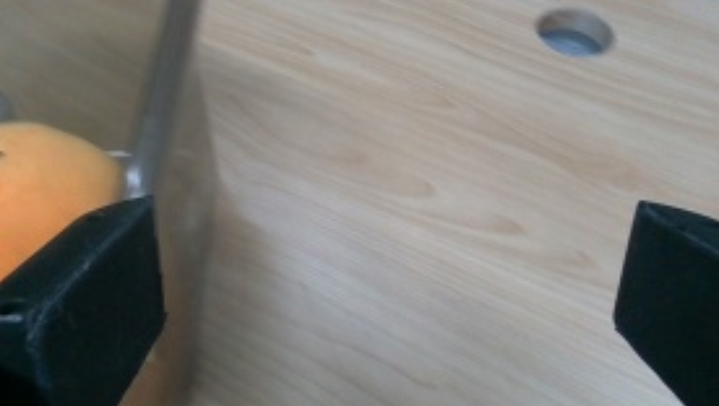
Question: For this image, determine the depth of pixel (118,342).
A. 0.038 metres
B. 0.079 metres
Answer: B

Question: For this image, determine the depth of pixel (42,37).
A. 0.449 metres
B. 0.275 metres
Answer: B

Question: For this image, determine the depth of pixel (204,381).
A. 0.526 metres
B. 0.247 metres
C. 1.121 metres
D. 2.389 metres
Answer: B

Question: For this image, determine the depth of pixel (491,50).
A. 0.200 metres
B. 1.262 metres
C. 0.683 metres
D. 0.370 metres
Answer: D

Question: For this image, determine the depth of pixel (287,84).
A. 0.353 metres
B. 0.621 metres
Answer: A

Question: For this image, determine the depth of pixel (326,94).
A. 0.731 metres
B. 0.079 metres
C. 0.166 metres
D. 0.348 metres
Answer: D

